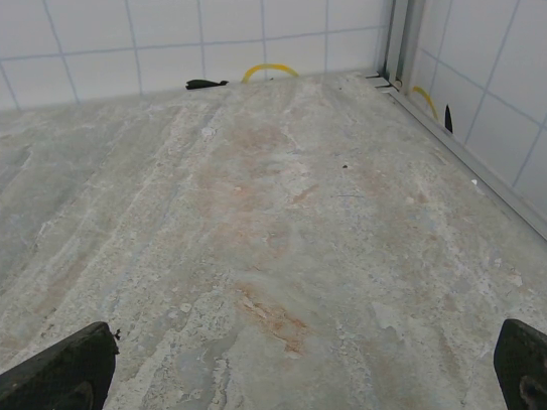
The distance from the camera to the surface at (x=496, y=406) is 6.9 in.
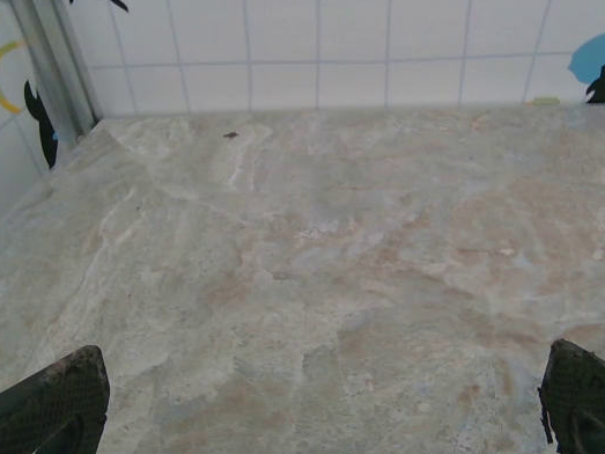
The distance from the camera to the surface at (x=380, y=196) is 13.2 in.
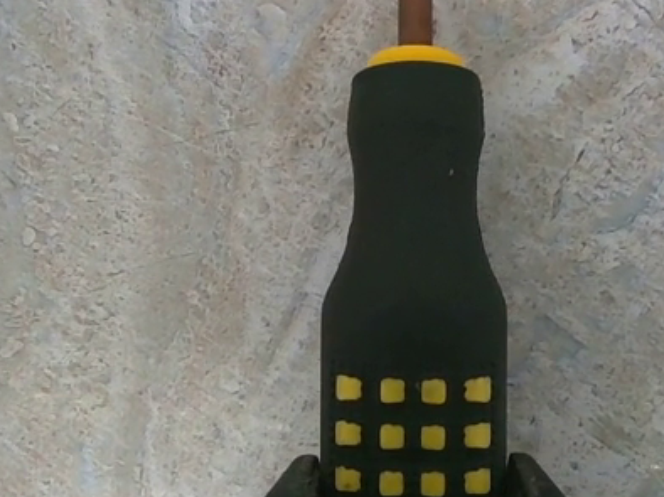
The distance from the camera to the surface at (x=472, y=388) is 3.1 in.
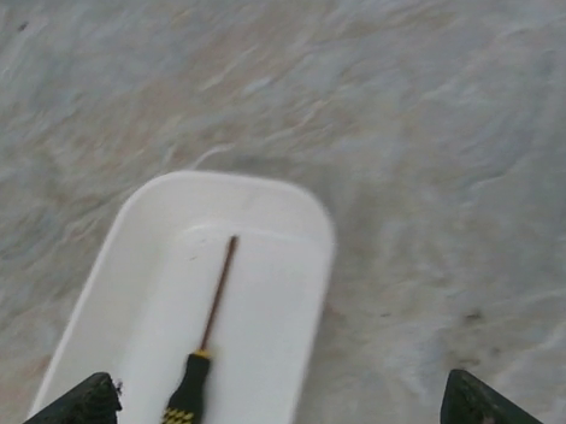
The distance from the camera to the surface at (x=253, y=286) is 14.3 in.
